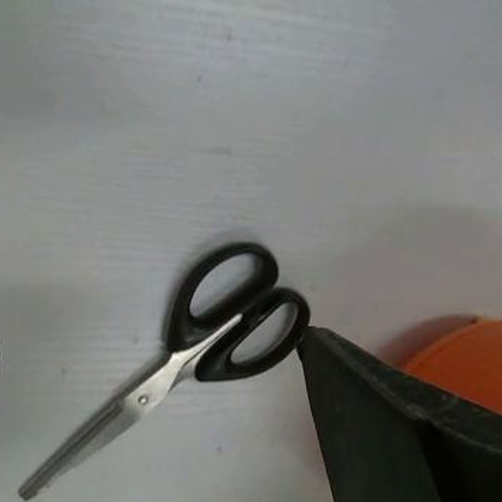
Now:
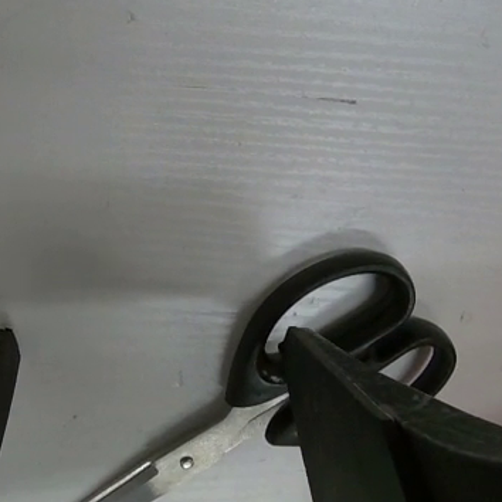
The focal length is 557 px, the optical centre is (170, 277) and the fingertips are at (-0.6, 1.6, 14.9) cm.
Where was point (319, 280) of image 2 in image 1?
[218, 259]
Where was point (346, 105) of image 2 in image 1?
[225, 154]
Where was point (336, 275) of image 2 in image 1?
[228, 256]
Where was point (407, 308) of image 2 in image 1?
[275, 276]
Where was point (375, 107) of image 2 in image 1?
[243, 154]
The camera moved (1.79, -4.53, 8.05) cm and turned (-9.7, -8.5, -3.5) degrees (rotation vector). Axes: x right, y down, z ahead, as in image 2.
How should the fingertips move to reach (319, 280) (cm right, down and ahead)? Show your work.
In image 1: (218, 259)
Lens distortion: small
Corrected for the turn = (218, 259) rotated by (9.7, 8.5, 3.5) degrees = (309, 167)
Parallax in y = 167 - 280 = -113 px
Pixels from centre = 167 - 277 = -110 px
Depth = (focal length * move down - pixels from centre * move ahead) / parallax = (557 * (-4.53) - (-110) * 8.05) / (-113) = (-2523.21 - (-885.5)) / (-113) = -1637.71 / (-113) = 14.5 cm
Right of the camera = (x - centre x) * depth / focal length = (319 - 170) * 14.5 / 557 = 3.9 cm
Down from the camera = (y - centre y) * depth / focal length = (280 - 277) * 14.5 / 557 = 0.1 cm
Offset = (right, down, depth) - fingertips = (3.9, 0.1, 14.5) - (-0.6, 1.6, 14.9) = (4.5, -1.5, -0.4) cm
Between the fingers? maybe
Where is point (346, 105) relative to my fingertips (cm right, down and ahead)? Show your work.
In image 1: (225, 154)
Lens distortion: small
Corrected for the turn = (225, 154) rotated by (9.7, 8.5, 3.5) degrees = (327, 52)
Parallax in y = 52 - 105 = -53 px
Pixels from centre = 52 - 277 = -225 px
Depth = (focal length * move down - pixels from centre * move ahead) / parallax = (557 * (-4.53) - (-225) * 8.05) / (-53) = (-2523.21 - (-1811.25)) / (-53) = -711.96 / (-53) = 13.4 cm
Right of the camera = (x - centre x) * depth / focal length = (346 - 170) * 13.4 / 557 = 4.2 cm
Down from the camera = (y - centre y) * depth / focal length = (105 - 277) * 13.4 / 557 = -4.1 cm
Offset = (right, down, depth) - fingertips = (4.2, -4.1, 13.4) - (-0.6, 1.6, 14.9) = (4.8, -5.7, -1.5) cm
Between the fingers? no
